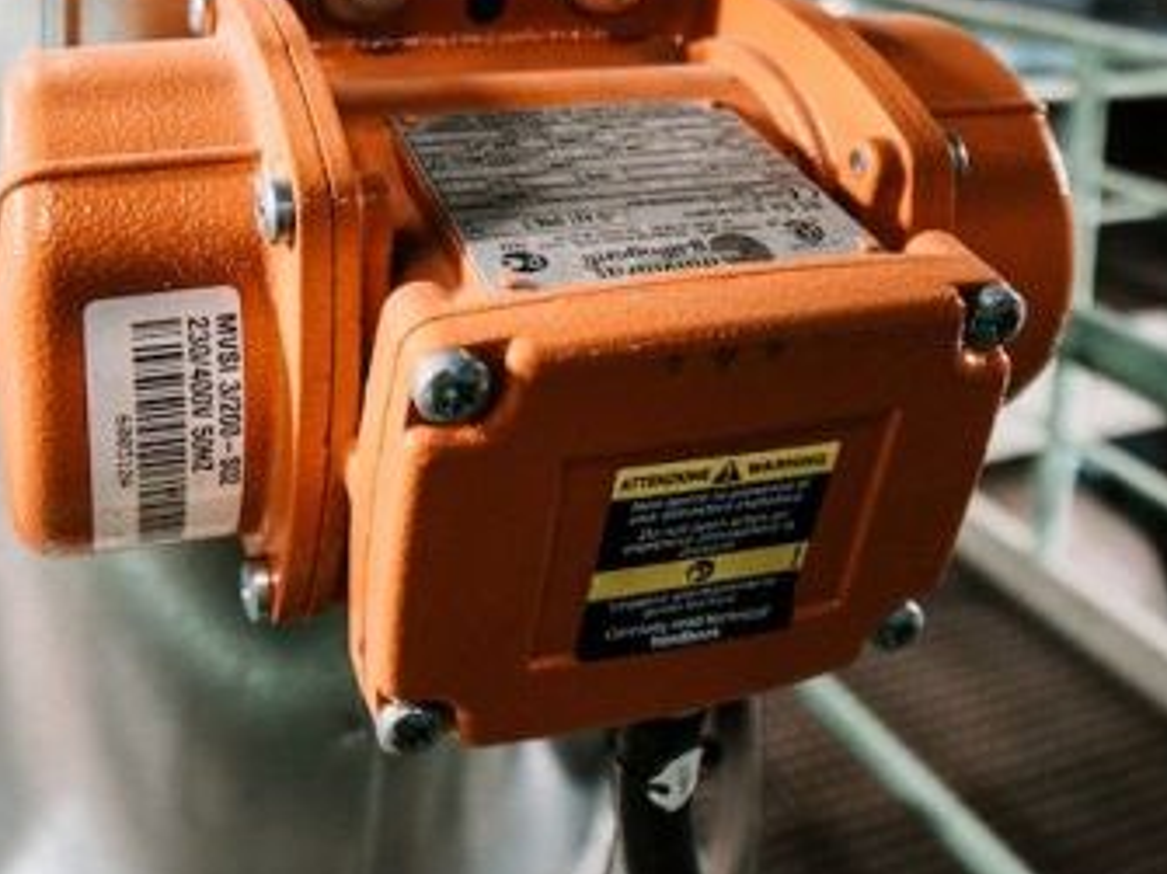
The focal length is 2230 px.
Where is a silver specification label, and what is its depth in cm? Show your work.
Pixel: (618, 193)
Edges: (423, 179), (862, 228)
Apparent size = sqrt((862 - 423)^2 + (228 - 179)^2) = 442 px
Actual size: about 9.0 cm
Distance = focal length * actual size / apparent size = 2230 * 9.0 / 442 = 45.4 cm
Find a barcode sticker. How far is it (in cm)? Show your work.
Pixel: (165, 416)
Edges: (158, 541), (168, 294)
Apparent size = sqrt((168 - 158)^2 + (541 - 294)^2) = 247 px
Actual size: about 4.8 cm
Distance = focal length * actual size / apparent size = 2230 * 4.8 / 247 = 43.3 cm
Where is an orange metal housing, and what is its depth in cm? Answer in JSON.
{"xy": [583, 370], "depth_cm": 40.5}
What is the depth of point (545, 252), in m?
0.43
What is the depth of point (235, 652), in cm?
54.2
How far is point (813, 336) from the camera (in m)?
0.42
